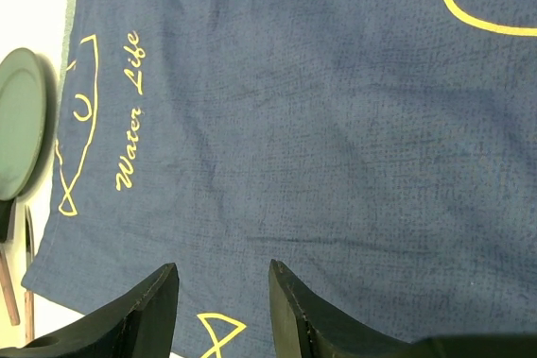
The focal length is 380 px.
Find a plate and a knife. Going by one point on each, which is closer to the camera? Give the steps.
Plate: pixel (12, 123), depth: about 56.9 cm
Knife: pixel (29, 244), depth: about 51.5 cm
Comparison: 51.5 < 56.9
Answer: knife
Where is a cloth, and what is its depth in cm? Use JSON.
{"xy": [342, 135], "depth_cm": 24.3}
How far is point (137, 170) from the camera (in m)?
0.369
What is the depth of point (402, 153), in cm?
21.9
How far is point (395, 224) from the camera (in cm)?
22.1
